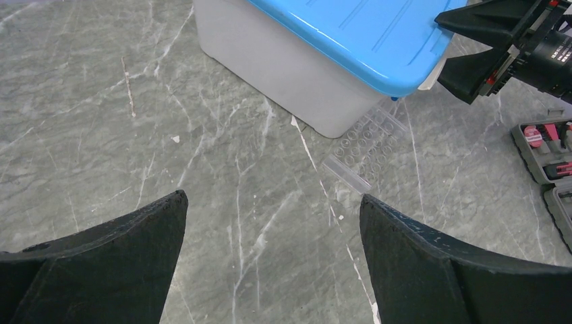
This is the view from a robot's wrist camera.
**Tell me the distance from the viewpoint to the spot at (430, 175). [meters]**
0.485 m

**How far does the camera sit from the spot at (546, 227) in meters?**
0.501 m

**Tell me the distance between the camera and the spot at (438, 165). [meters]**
0.496 m

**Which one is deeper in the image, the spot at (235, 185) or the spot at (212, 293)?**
the spot at (235, 185)

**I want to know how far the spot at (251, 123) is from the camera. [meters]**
0.442 m

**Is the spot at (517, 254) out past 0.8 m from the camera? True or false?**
false

